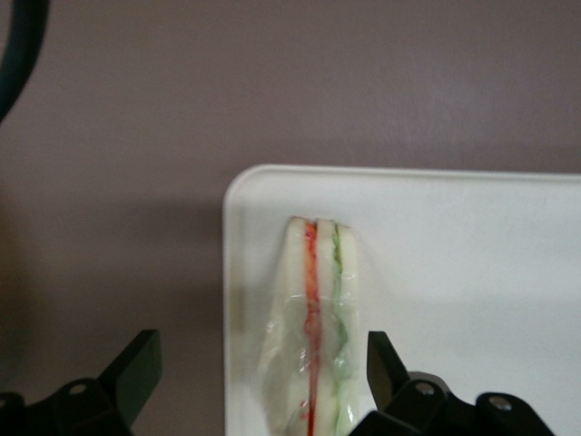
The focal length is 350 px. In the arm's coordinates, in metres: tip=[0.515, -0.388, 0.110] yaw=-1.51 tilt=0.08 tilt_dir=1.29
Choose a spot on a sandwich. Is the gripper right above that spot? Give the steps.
Sandwich: at (318, 318)
Going straight down, the gripper lands at: (283, 282)
Offset right in the image ≈ 0.024 m
Offset up in the image ≈ -0.017 m
Image right, in the arm's axes = (cos(yaw), sin(yaw)) = (cos(-1.51), sin(-1.51)) = (0.061, -0.998)
Image up, in the arm's axes = (-sin(yaw), cos(yaw)) = (0.998, 0.061)
Move = offset right × image right + offset up × image up = 0.024 × (0.061, -0.998) + (-0.017) × (0.998, 0.061) = (-0.016, -0.025) m
Goal = tip + move = (0.515, -0.388) + (-0.016, -0.025) = (0.499, -0.413) m
Length of the move = √((-0.016)² + (-0.025)²) = 0.030 m
Lined up (within 0.02 m)? 0.030 ≥ 0.02, so no
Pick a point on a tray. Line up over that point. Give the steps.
Tray: at (472, 272)
Going straight down, the gripper lands at: (283, 282)
Offset right in the image ≈ 0.141 m
Offset up in the image ≈ -0.003 m
Image right, in the arm's axes = (cos(yaw), sin(yaw)) = (cos(-1.51), sin(-1.51)) = (0.061, -0.998)
Image up, in the arm's axes = (-sin(yaw), cos(yaw)) = (0.998, 0.061)
Move = offset right × image right + offset up × image up = 0.141 × (0.061, -0.998) + (-0.003) × (0.998, 0.061) = (0.006, -0.141) m
Goal = tip + move = (0.515, -0.388) + (0.006, -0.141) = (0.521, -0.529) m
Length of the move = √(0.006² + (-0.141)²) = 0.141 m
Already lined up (within 0.02 m)? 0.141 ≥ 0.02, so no
